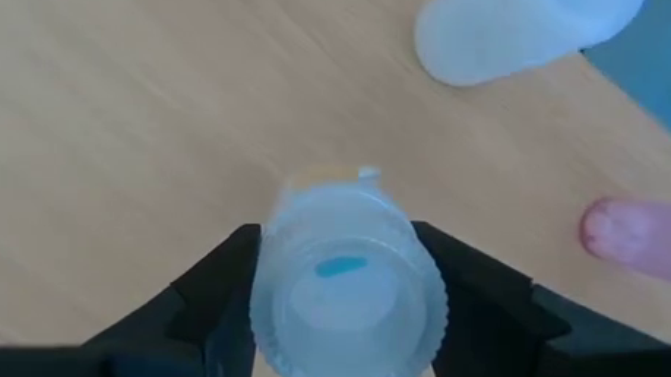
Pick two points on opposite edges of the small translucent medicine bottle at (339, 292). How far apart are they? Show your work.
Actual size ≈ 3.2 cm
Edges: (256, 343), (420, 243)
Apparent size = sqrt((420 - 256)^2 + (343 - 243)^2) = 192 px
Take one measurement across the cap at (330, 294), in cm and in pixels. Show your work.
Actual size ≈ 3.2 cm
Edges: (250, 318), (434, 265)
Apparent size = sqrt((434 - 250)^2 + (318 - 265)^2) = 191 px
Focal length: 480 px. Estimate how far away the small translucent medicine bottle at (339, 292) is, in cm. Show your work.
Depth = focal length * actual size / apparent size = 480 * 3.2 / 192 = 8.0 cm
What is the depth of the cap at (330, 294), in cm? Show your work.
Depth = focal length * actual size / apparent size = 480 * 3.2 / 191 = 8.0 cm
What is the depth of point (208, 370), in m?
0.06
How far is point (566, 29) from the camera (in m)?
0.10
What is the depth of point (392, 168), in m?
0.16
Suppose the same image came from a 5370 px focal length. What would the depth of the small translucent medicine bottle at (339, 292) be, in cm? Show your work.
Depth = focal length * actual size / apparent size = 5370 * 3.2 / 192 = 89.5 cm
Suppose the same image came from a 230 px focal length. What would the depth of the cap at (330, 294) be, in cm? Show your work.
Depth = focal length * actual size / apparent size = 230 * 3.2 / 191 = 3.9 cm
